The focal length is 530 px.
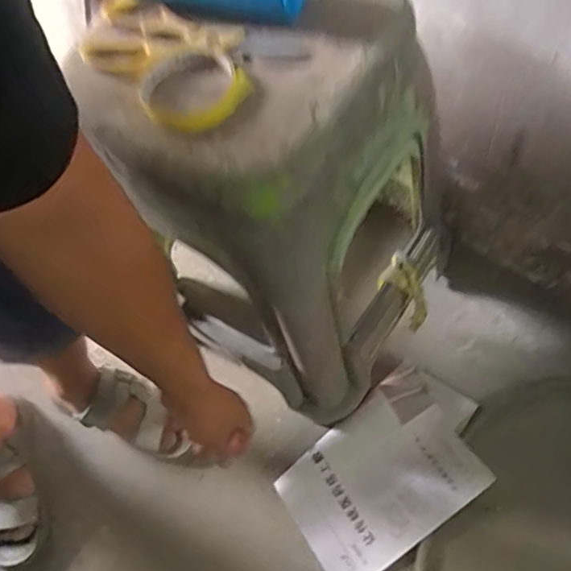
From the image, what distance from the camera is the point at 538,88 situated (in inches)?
23.57

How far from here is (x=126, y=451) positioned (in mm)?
894

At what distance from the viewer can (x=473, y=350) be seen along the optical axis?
34.44 inches

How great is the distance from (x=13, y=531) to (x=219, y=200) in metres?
0.653

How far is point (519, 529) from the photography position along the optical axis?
75.6 centimetres

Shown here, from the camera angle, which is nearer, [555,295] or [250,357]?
[250,357]

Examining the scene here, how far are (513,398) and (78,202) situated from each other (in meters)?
0.730

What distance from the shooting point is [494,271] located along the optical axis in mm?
912

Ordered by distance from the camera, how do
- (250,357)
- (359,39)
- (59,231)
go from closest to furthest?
(59,231) < (359,39) < (250,357)

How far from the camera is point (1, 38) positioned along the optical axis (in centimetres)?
27.5

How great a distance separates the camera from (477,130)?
73.4 centimetres

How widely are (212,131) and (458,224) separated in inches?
22.82

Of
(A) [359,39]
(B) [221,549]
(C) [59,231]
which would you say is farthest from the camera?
(B) [221,549]

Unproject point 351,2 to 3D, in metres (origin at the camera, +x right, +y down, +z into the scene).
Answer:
(0.063, -0.265, 0.505)

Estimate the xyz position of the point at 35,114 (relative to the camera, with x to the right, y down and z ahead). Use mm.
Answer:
(-131, -90, 295)

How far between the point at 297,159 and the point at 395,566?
60.8 cm

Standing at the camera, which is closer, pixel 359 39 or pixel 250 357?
pixel 359 39

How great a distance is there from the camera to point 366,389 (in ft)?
2.666

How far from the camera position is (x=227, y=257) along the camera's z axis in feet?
1.717

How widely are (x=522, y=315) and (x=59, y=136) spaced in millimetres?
796

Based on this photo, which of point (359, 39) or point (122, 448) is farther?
point (122, 448)

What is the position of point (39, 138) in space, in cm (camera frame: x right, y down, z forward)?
(-13.1, -7.8, 30.0)

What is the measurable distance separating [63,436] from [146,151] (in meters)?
0.618
